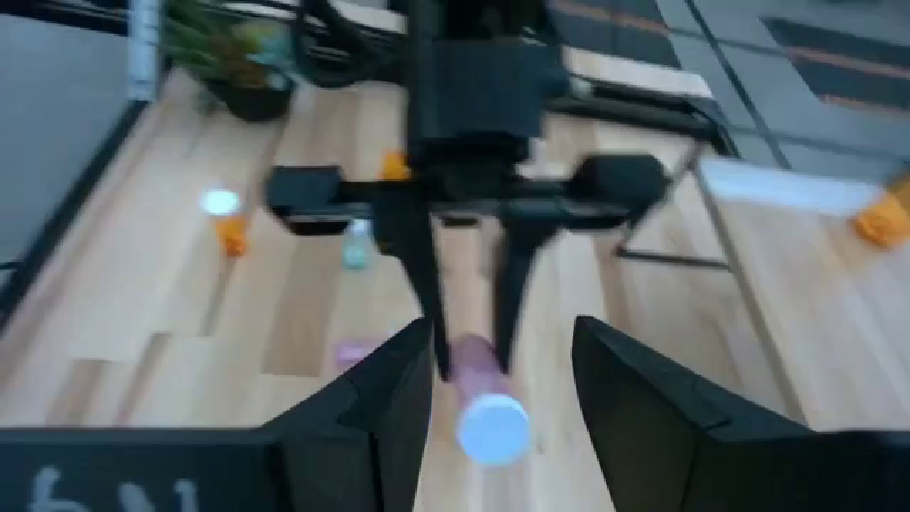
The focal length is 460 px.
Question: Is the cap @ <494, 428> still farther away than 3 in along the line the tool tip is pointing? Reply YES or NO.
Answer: NO

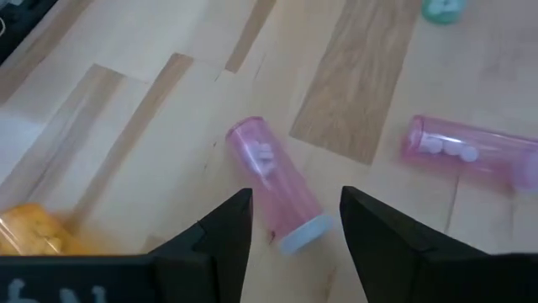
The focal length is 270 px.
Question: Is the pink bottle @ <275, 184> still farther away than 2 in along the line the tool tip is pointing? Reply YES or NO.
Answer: NO

